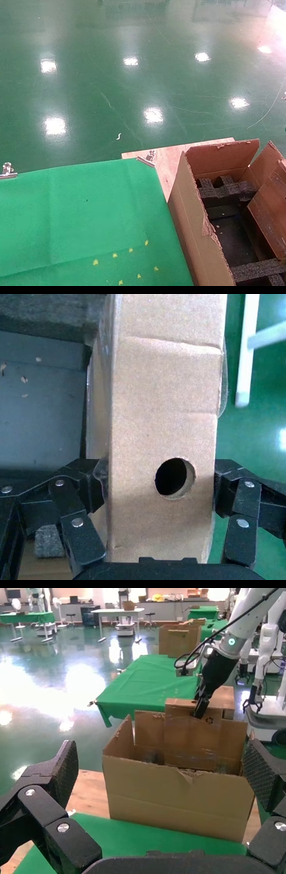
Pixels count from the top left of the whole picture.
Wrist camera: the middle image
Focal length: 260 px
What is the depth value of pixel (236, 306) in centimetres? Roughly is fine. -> about 45 cm
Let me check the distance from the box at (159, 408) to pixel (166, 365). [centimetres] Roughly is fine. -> about 2 cm
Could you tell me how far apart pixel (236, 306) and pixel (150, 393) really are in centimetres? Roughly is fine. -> about 43 cm
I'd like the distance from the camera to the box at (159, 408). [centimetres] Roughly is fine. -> about 12 cm
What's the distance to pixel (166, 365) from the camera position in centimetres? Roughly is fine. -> about 12 cm
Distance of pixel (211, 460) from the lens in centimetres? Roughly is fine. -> about 13 cm
